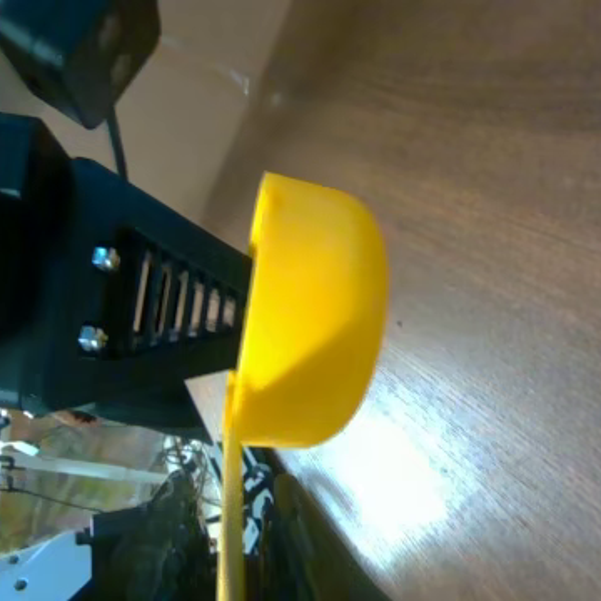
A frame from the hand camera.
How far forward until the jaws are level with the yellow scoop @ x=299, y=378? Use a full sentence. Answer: Along the gripper's pointing direction, the yellow scoop @ x=299, y=378 lies ahead of the fingertips by 2.1 cm.
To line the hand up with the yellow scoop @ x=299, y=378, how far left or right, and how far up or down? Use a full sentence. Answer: Depth aside, aligning with the yellow scoop @ x=299, y=378 needs a move of 1.3 cm right and 1.1 cm up.
